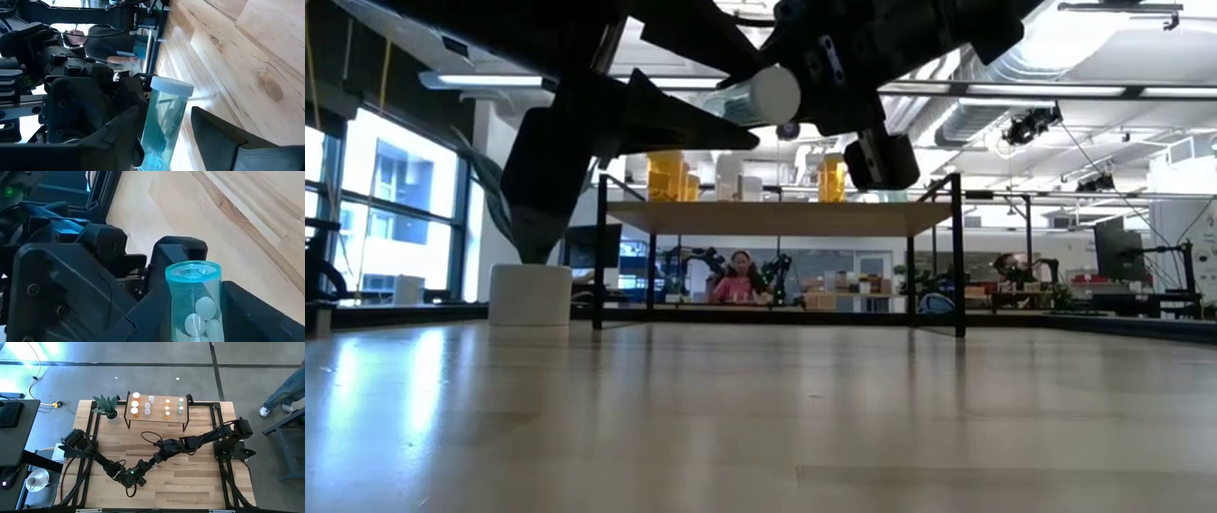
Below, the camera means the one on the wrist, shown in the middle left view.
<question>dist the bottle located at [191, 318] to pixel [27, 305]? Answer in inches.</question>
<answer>2.9 inches</answer>
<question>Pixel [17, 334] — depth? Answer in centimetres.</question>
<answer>Its depth is about 12.8 centimetres.</answer>
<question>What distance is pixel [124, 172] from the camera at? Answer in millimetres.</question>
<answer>501 millimetres.</answer>
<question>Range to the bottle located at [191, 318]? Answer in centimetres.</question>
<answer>Around 10.5 centimetres.</answer>
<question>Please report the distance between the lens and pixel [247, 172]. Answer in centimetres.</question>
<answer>About 26.0 centimetres from the camera.</answer>
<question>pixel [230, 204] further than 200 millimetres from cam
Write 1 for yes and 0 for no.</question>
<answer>1</answer>
